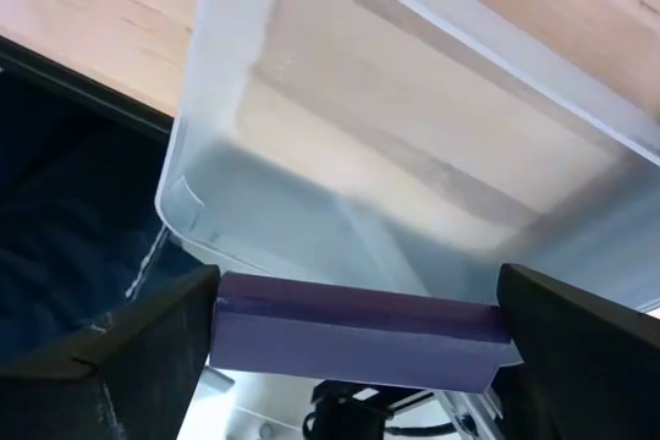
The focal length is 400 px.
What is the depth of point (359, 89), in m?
0.177
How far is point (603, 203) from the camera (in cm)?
18.8
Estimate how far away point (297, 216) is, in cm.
20.3
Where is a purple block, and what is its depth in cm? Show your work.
Location: (358, 330)
Opposite edges: (213, 319), (505, 351)
Span in the image = √((505 − 213)² + (351 − 319)²) = 294 px
Actual span ≈ 7.4 cm
Distance from the camera = focal length × actual span ÷ span in the image = 400 × 7.4 ÷ 294 = 10.1 cm
